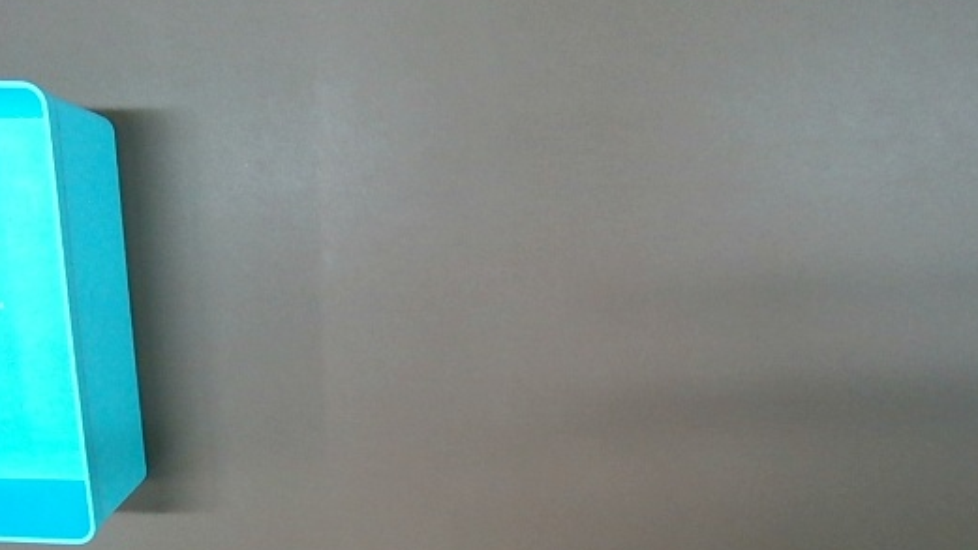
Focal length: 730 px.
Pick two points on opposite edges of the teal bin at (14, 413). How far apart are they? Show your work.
Real size ≈ 32.8 cm
Edge pixels: (16, 81), (16, 541)
Size in pixels = 541 − 81 = 460 px
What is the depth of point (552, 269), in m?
0.581
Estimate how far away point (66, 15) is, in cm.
54.8
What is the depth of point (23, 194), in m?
0.577
